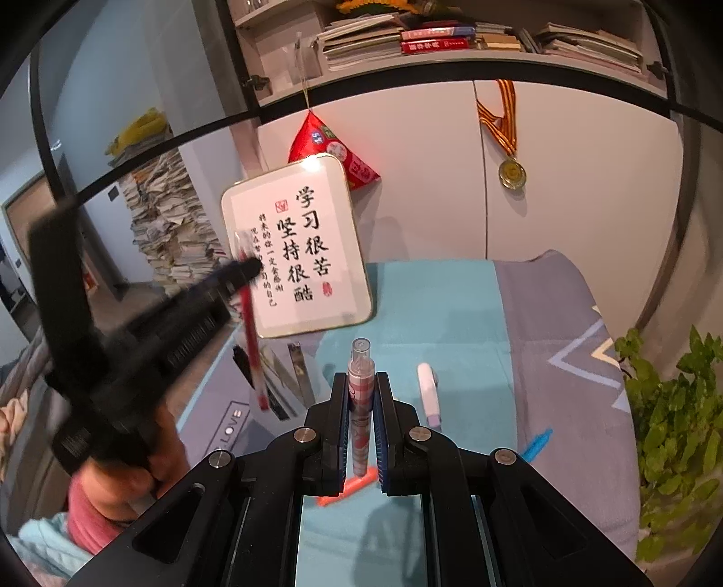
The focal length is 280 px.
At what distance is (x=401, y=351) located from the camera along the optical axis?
1.125 ft

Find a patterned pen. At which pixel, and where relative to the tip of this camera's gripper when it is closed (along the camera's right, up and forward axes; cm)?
(360,407), offset (0.0, -0.3, -2.2)

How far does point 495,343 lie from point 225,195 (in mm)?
426

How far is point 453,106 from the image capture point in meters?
0.410

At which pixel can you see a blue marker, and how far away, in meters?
(538, 445), 0.201 meters

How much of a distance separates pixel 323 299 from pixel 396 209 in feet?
1.120

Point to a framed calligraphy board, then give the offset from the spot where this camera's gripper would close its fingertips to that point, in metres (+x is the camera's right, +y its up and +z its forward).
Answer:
(298, 249), offset (-0.083, 0.118, 0.242)

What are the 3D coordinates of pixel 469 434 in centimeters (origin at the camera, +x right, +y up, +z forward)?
(11.0, -12.6, 24.2)

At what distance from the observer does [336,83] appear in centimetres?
45.5

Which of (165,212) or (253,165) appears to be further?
(165,212)

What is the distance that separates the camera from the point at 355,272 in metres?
0.373

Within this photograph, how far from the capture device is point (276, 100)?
0.511m

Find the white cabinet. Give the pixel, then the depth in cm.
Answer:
[565,181], 41.4 cm

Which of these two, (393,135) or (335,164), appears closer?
(335,164)

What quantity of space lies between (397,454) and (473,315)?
0.319 meters

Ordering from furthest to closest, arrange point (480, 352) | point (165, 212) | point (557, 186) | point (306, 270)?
point (165, 212) → point (557, 186) → point (306, 270) → point (480, 352)

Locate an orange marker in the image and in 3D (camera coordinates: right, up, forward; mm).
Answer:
(357, 486), at (-1, -166, 223)

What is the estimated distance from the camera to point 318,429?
8.3 cm

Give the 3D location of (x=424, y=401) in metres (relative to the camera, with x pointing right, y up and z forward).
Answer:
(0.065, -0.092, 0.262)

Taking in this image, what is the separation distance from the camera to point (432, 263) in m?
0.467

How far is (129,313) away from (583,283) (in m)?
2.860

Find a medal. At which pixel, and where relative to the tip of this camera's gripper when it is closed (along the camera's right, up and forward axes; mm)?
[512,174], offset (303, 302, 316)

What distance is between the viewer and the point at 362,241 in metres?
0.707
